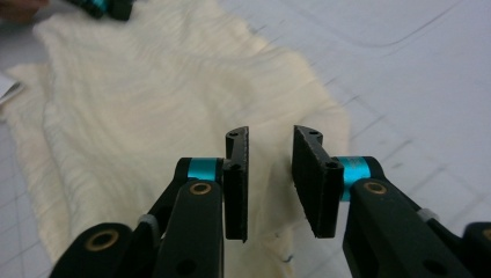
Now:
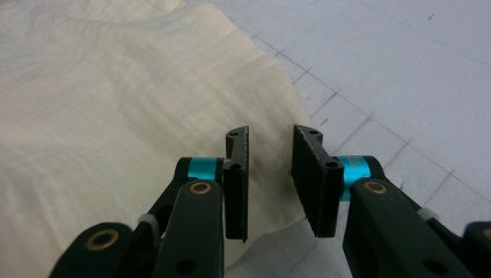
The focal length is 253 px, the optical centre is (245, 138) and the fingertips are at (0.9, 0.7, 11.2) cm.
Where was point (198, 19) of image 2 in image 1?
[287, 64]
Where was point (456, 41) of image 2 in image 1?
out of view
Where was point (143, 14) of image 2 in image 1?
[233, 51]
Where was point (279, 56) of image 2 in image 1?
[354, 101]
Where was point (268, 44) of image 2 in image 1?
[342, 89]
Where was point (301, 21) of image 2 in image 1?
[375, 71]
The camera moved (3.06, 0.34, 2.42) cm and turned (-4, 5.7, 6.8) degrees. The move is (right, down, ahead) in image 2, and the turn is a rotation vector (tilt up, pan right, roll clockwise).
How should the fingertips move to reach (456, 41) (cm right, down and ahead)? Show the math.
Match in image 1: out of view, so can't triangulate
Estimated depth ≈ 12.9 cm
Right of the camera ≈ 10.9 cm
Down from the camera ≈ -5.0 cm
From the fingertips = (right, down, depth) − fingertips = (10.9, -5.0, 12.9) − (0.9, 0.7, 11.2) = (10.0, -5.7, 1.7) cm
Between the fingers? no
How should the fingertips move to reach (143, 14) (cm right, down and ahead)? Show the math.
Match in image 1: (233, 51)
Lens distortion: small
With the camera's turn undone = (233, 51) rotated by (4, -5.7, -6.8) degrees = (195, 33)
Shift in x = 195 − 143 = 52 px
Pixels from centre = 195 − 245 = -50 px
Depth = (focal length × move right − pixels from centre × move ahead) / shift = (253 × 3.06 − (-50) × 2.42) / 52 = (774.18 − (-121)) / 52 = 895.18 / 52 = 17.2 cm
Right of the camera = (x − centre x) × depth / focal length = (143 − 245) × 17.2 / 253 = -6.9 cm
Down from the camera = (y − centre y) × depth / focal length = (14 − 138) × 17.2 / 253 = -8.4 cm
From the fingertips = (right, down, depth) − fingertips = (-6.9, -8.4, 17.2) − (0.9, 0.7, 11.2) = (-7.8, -9.1, 6.0) cm
Between the fingers? no
